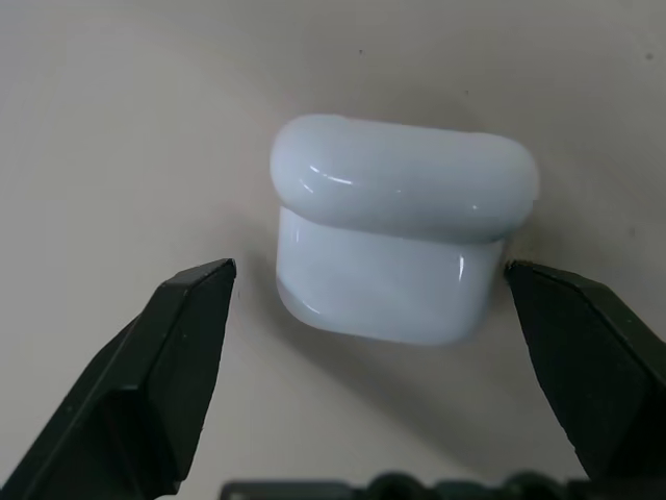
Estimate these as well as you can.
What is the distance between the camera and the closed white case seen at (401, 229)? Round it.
0.08 meters.

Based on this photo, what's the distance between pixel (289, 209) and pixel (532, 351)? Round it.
0.06 meters.

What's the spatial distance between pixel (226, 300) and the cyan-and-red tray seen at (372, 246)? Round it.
I can't find the cyan-and-red tray in this picture.

